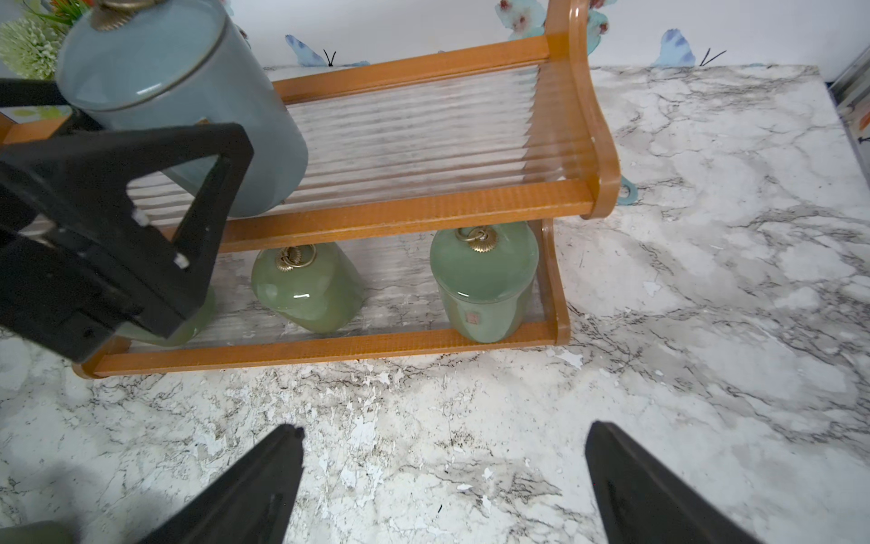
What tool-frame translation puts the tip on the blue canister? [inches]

left 4.6, up 4.1, forward 3.3

